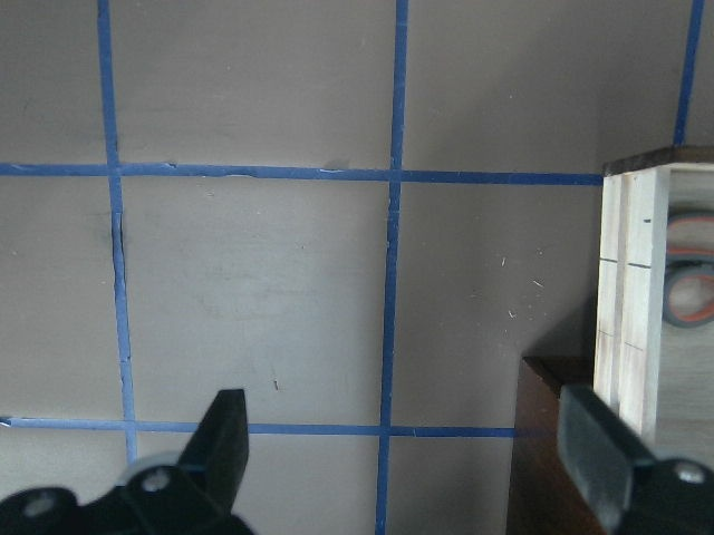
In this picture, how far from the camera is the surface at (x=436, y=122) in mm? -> The surface at (x=436, y=122) sits about 430 millimetres away.
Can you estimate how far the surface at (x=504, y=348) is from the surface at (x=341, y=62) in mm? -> Close to 282 millimetres.
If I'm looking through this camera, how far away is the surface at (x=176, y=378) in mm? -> Around 470 millimetres.
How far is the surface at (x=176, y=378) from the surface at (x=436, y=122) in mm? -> Just about 320 millimetres.
